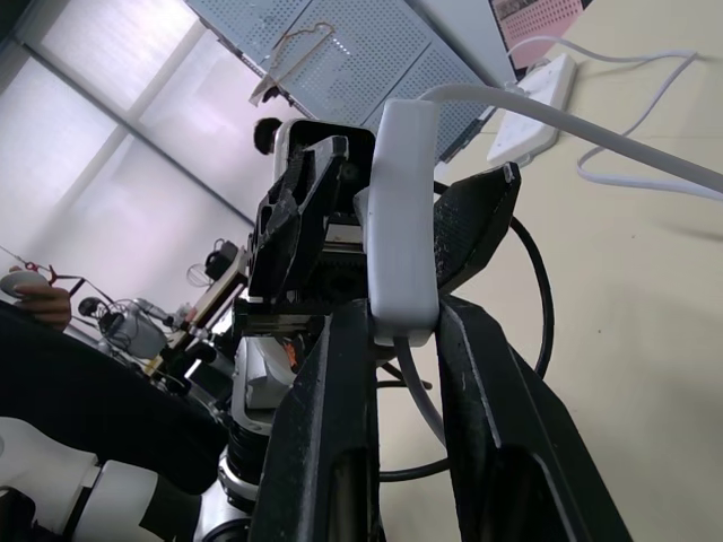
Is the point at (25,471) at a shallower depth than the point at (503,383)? Nope
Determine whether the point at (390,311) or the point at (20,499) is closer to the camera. The point at (390,311)
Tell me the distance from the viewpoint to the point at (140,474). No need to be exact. 12 inches
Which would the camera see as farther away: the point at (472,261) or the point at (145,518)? The point at (145,518)
